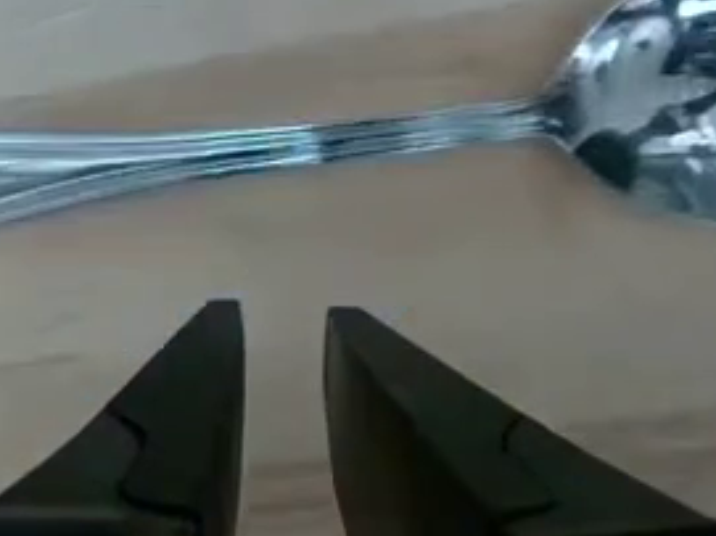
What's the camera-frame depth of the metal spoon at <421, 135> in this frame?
5.2 in.
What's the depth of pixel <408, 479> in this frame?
3.0 in.
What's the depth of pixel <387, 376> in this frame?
3.3 in.
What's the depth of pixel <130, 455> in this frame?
2.6 in.
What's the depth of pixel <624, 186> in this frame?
5.3 in.
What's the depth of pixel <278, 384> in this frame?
5.6 in.
